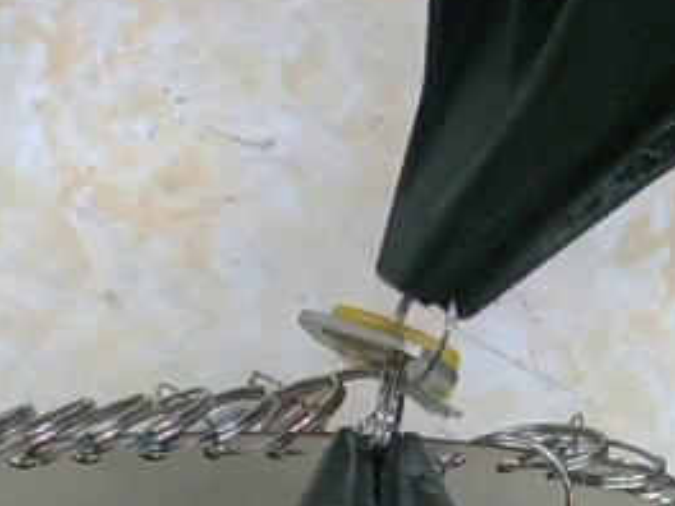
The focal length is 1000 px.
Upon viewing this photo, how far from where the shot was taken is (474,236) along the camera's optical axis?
0.125 meters

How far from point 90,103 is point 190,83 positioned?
0.126ft

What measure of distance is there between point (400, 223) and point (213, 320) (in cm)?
19.0

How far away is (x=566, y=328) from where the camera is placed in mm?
324

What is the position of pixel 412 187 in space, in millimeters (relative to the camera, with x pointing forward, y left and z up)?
(137, -10, 9)

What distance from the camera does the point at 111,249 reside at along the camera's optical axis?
1.107ft

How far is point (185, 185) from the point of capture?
0.358 meters

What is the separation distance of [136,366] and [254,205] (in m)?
0.076

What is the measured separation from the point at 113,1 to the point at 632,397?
26.4cm

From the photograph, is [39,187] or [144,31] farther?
[144,31]

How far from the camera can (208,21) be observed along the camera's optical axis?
0.418 meters

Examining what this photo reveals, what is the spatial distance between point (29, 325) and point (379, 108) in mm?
156

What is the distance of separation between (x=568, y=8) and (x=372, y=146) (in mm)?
274

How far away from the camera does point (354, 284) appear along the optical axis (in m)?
0.332

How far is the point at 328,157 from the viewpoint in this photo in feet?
1.214

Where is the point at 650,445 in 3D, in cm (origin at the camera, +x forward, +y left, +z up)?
(29.6, -9.5, -5.9)

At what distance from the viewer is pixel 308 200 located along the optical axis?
356 mm

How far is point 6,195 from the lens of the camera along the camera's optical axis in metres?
0.351

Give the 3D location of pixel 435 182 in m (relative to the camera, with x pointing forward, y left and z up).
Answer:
(0.131, -0.013, 0.009)
